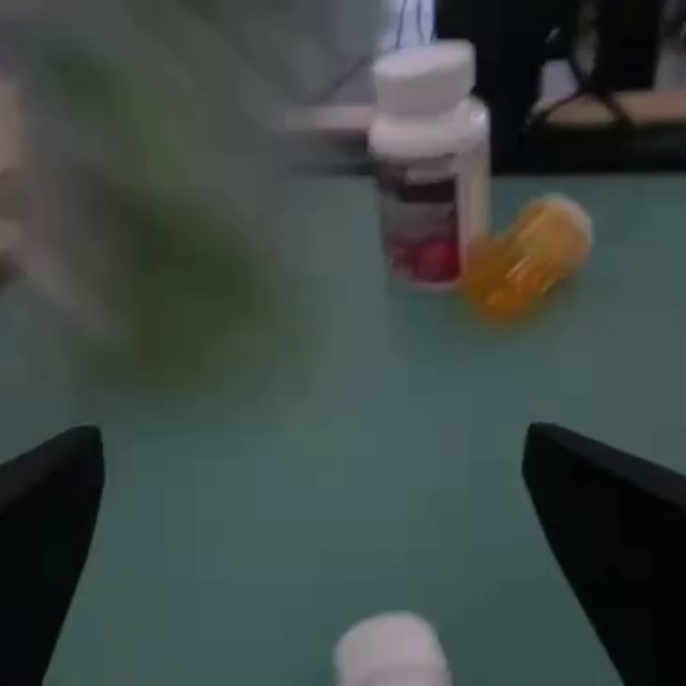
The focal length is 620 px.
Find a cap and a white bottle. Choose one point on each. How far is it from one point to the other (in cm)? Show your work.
Cap: pixel (422, 75), depth ≈ 30.7 cm
White bottle: pixel (431, 117), depth ≈ 32.1 cm
Gap in the image plane ≈ 1.8 cm
Depth gap = 32.1 - 30.7 = 1.4 cm
Total distance = √(gap in the image plane² + depth gap²) = √(1.8² + 1.4²) = 2.3 cm
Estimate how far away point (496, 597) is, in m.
0.230
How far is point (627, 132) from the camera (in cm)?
42.8
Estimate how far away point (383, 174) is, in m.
0.349
